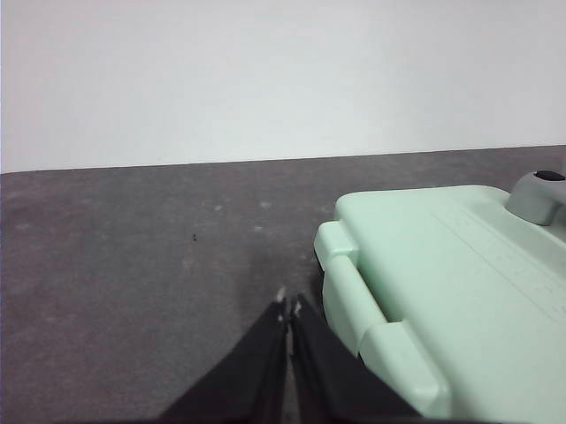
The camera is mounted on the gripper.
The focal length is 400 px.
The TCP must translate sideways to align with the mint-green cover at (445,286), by 9.1 centimeters right.
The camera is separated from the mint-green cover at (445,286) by 23.4 centimeters.
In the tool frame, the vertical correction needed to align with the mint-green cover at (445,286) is 5.1 centimeters down.
